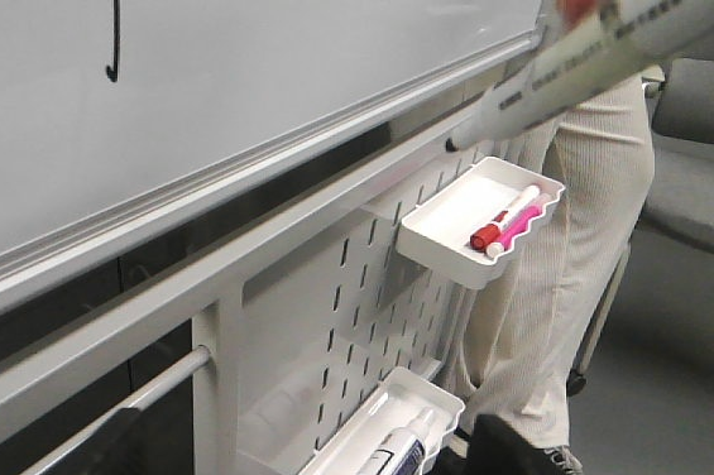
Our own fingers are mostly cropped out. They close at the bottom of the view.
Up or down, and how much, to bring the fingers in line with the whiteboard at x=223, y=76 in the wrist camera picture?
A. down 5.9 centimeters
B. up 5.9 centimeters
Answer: B
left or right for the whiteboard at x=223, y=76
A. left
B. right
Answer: A
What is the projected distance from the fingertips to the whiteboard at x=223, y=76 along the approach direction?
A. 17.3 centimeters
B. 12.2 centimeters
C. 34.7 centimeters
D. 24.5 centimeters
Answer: A
